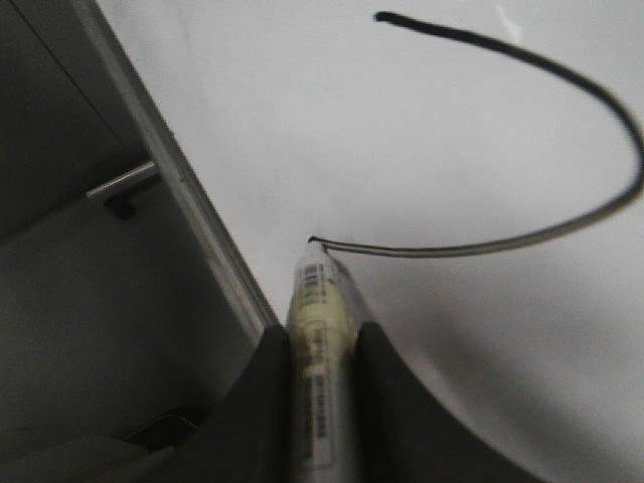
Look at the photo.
What's the range from the camera to point 31,412? (in centimetres)
Point 31,412 sits about 108.1 centimetres away.
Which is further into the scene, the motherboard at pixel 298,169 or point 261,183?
I can't spot any motherboard.
How far is point 164,285 beyond the marker at pixel 320,381 as seen from the camera? (in centimetres)
It's 111.2 centimetres deeper.
